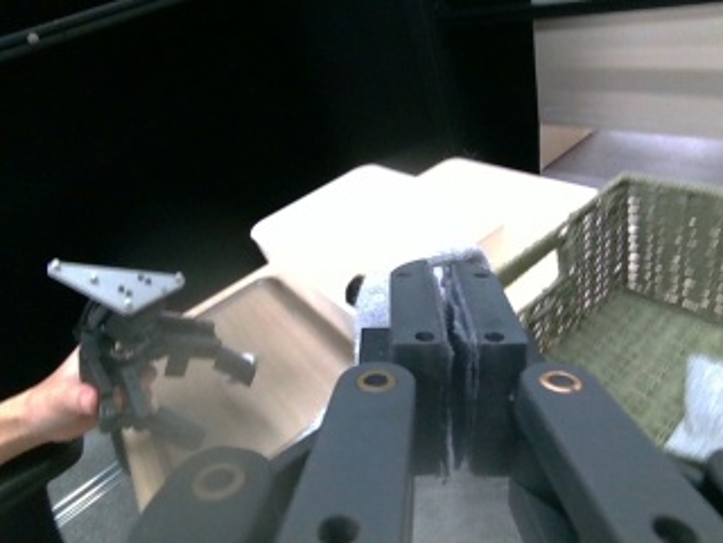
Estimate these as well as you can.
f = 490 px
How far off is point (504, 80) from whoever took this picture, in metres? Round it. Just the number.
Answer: 1.42
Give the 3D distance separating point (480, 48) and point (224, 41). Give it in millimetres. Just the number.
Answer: 723
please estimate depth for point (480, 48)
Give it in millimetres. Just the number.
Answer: 1426
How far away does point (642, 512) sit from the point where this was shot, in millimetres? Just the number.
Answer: 45
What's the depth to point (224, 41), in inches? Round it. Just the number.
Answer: 52
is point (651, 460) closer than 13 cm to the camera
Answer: yes
